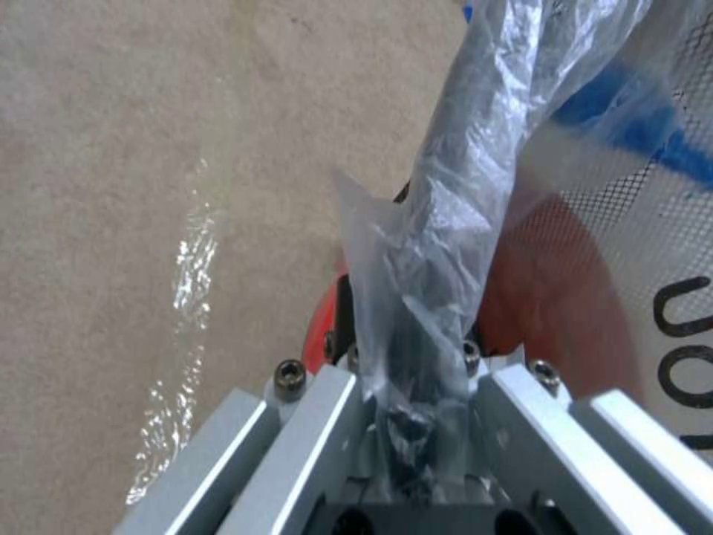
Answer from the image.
> Need depth of the spot at pixel (283, 350) from the camera. Give it in cm. Tell me briefly.
40.6 centimetres.
> does the spot at pixel (345, 161) sit further than 93 centimetres away from the lens
no
> Which object lies further away from the lens, the spot at pixel (180, 218) or the spot at pixel (686, 324)? Tell me briefly.
The spot at pixel (180, 218) lies farther out.
> distance camera the spot at pixel (278, 271)
Give it in cm. Tell me briefly.
It's roughly 44.3 centimetres from the lens.
> What's the range from the camera to the spot at pixel (59, 386) in cm? Tell me briefly.
Close to 32.1 centimetres.
> Could you tell me how far apart the spot at pixel (686, 324) and the spot at pixel (283, 350) really are in cm? Tell me briefly.
Roughly 33.8 centimetres.
> Range to the spot at pixel (27, 149) in cm? Tell me briefly.
Maybe 39.6 centimetres.
